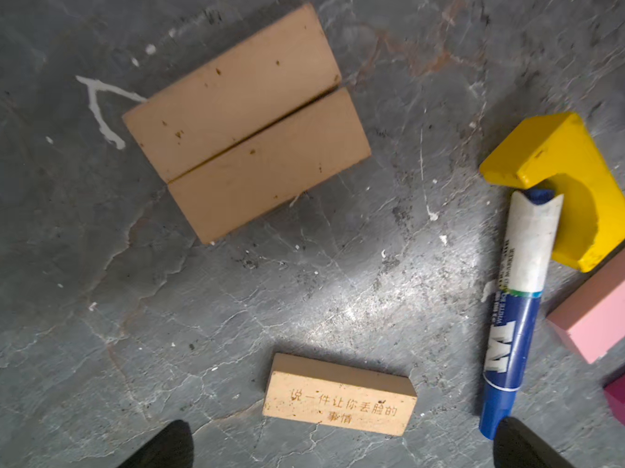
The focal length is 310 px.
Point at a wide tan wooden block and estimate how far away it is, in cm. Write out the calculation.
Position in the image: (318, 391)
Edges: (269, 383), (412, 411)
Span in the image = √((412 - 269)² + (411 - 383)²) = 146 px
Physical span ≈ 7.5 cm
Distance = focal length × physical span / span in the image = 310 × 7.5 / 146 = 15.9 cm
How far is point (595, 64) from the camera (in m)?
0.14
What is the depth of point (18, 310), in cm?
13.5
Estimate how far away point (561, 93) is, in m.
0.14
